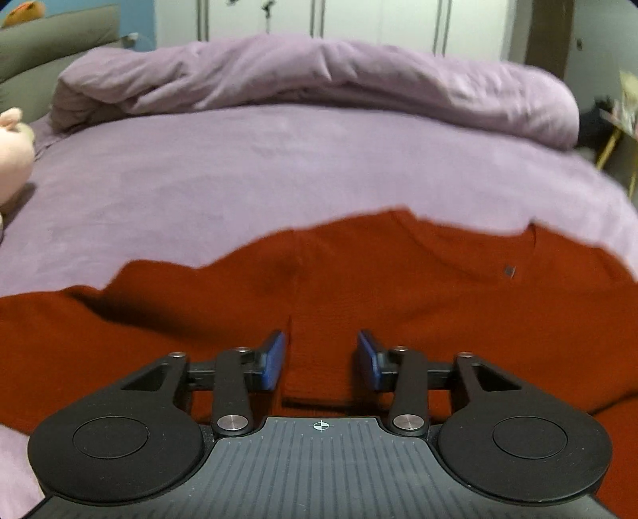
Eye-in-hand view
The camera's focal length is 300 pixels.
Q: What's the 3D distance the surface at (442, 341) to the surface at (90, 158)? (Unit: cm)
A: Approximately 62.9 cm.
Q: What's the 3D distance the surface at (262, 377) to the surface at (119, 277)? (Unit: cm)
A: Approximately 14.4 cm.
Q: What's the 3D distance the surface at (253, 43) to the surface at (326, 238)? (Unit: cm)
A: Approximately 65.6 cm.
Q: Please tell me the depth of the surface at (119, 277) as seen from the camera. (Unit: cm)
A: Approximately 17.0 cm.
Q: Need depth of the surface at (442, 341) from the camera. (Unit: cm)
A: Approximately 17.7 cm.
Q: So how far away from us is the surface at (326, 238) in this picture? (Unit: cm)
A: Approximately 24.8 cm.
